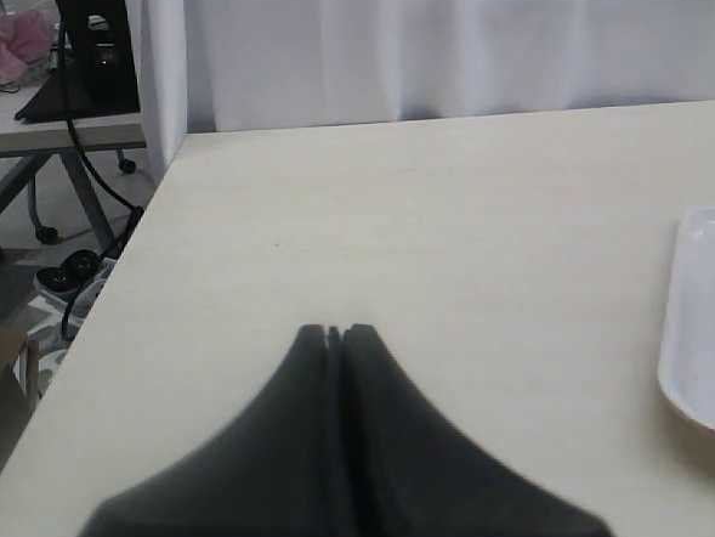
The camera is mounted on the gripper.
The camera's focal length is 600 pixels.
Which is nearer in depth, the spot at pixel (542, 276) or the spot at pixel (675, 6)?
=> spot at pixel (542, 276)
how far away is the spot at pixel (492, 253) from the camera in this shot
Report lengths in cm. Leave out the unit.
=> 45.5
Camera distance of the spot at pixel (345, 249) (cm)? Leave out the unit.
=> 47.8
